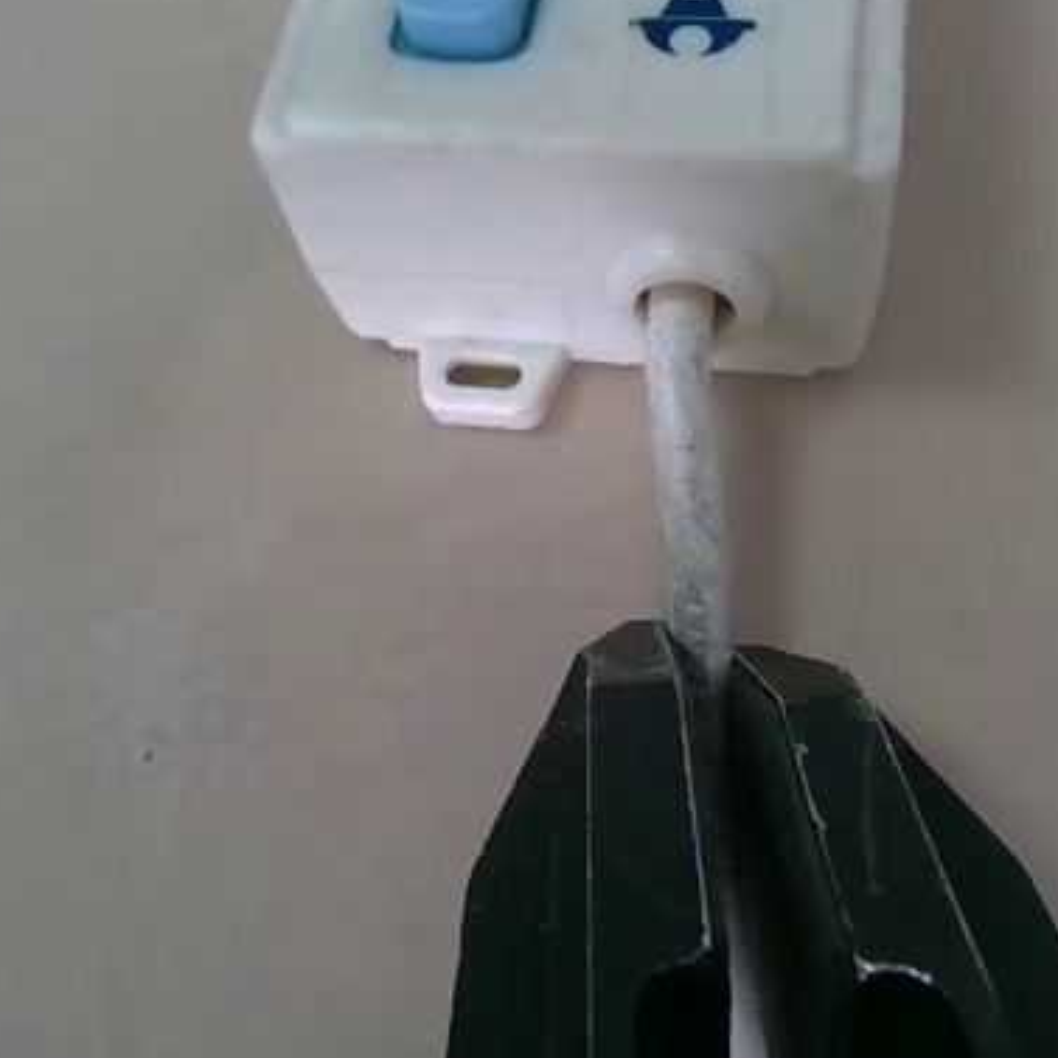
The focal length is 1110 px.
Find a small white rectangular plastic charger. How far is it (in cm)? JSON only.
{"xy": [557, 102], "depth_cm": 9.8}
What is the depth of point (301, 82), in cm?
11.0
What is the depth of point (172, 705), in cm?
11.7
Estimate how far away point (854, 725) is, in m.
0.07
